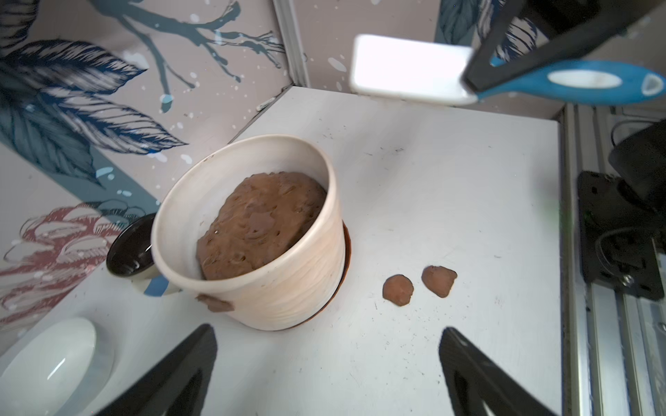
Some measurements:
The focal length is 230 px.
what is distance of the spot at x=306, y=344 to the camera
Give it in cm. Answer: 31.4 cm
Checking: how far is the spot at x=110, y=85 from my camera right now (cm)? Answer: 44.8 cm
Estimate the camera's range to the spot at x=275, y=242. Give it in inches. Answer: 11.2 in
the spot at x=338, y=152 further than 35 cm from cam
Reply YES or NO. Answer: YES
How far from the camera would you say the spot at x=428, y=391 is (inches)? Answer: 10.5 in
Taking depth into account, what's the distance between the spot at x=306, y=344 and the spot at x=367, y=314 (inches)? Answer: 3.6 in
